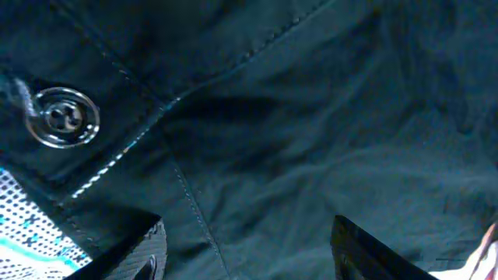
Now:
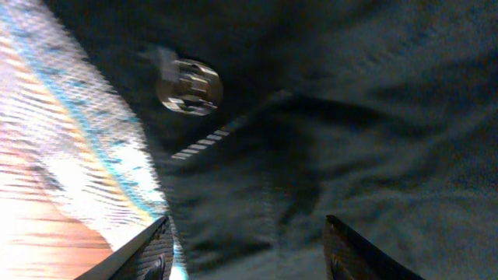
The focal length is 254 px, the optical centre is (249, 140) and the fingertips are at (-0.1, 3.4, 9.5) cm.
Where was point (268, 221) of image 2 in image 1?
[200, 223]
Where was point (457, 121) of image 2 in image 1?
[340, 92]
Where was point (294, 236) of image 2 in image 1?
[229, 230]
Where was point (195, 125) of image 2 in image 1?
[88, 155]
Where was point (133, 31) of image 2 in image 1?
out of view
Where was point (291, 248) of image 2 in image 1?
[229, 241]
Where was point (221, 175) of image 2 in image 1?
[134, 195]
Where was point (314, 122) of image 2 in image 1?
[218, 121]
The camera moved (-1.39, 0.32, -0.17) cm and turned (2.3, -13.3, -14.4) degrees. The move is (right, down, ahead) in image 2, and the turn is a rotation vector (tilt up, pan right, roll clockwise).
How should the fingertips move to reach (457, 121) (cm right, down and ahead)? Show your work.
In image 1: (340, 92)
Lens distortion: small, but the parallax is too slight for a reliable depth
Depth ~ 11.2 cm
Right of the camera = (x - centre x) * depth / focal length = (457 - 249) * 11.2 / 254 = 9.2 cm
Down from the camera = (y - centre y) * depth / focal length = (121 - 140) * 11.2 / 254 = -0.8 cm
Offset = (right, down, depth) - fingertips = (9.2, -0.8, 11.2) - (-0.1, 3.4, 9.5) = (9.3, -4.2, 1.7) cm
Between the fingers? no
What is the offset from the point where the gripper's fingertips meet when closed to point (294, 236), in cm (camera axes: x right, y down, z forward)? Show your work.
In image 1: (229, 230)
Lens distortion: small
Corrected for the turn = (229, 230) rotated by (-2.3, 13.3, 14.4) degrees = (264, 241)
Shift in x = 264 - 294 = -30 px
Pixels from centre = 264 - 249 = 15 px
Depth = (focal length * move right - pixels from centre * move ahead) / shift = (254 * (-1.39) - 15 * (-0.17)) / (-30) = (-353.06 - (-2.55)) / (-30) = -350.51 / (-30) = 11.7 cm
Right of the camera = (x - centre x) * depth / focal length = (294 - 249) * 11.7 / 254 = 2.1 cm
Down from the camera = (y - centre y) * depth / focal length = (236 - 140) * 11.7 / 254 = 4.4 cm
Offset = (right, down, depth) - fingertips = (2.1, 4.4, 11.7) - (-0.1, 3.4, 9.5) = (2.2, 1.0, 2.2) cm
Between the fingers? no
